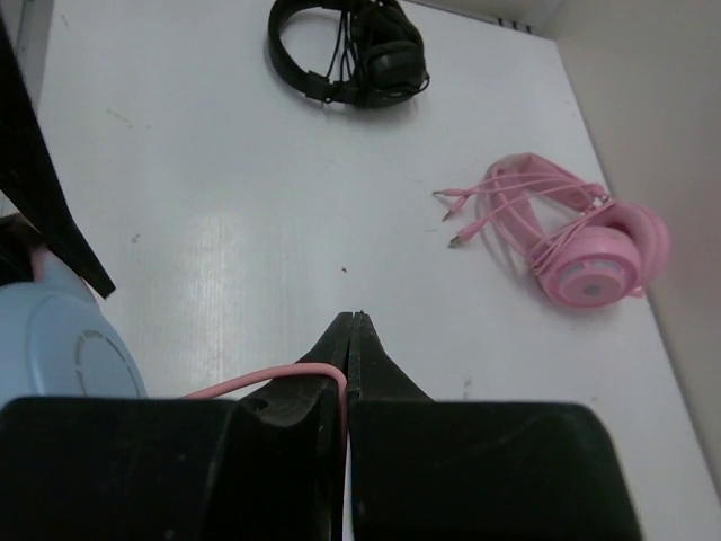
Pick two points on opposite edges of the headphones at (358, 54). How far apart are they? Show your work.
Actual span ~ 17.1 cm
Opposite edges: (269, 54), (424, 54)
Apparent span = 424 - 269 = 155 px
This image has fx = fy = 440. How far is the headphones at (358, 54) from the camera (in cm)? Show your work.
Depth = focal length * actual span / apparent span = 440 * 17.1 / 155 = 48.5 cm
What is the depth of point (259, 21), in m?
0.519
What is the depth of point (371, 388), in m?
0.084
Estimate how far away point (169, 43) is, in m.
0.463
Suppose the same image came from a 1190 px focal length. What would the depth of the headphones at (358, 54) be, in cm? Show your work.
Depth = focal length * actual span / apparent span = 1190 * 17.1 / 155 = 131.3 cm
